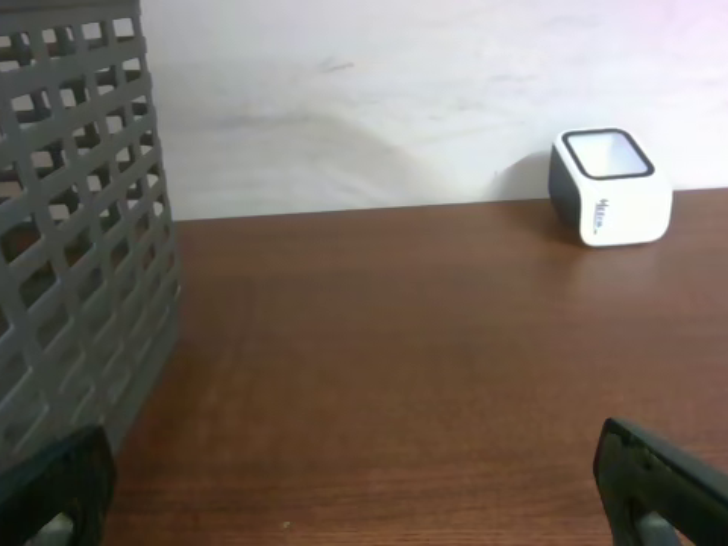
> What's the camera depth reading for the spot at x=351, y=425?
Depth: 32.3 cm.
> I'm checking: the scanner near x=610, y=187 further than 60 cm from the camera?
no
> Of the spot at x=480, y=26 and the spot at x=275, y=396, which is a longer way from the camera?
The spot at x=480, y=26 is further.
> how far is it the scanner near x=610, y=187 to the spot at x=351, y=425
Close to 34.6 cm.
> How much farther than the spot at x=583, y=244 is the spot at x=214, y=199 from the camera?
The spot at x=214, y=199 is 12.7 cm farther back.
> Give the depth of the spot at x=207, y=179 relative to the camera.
That's 62.6 cm.
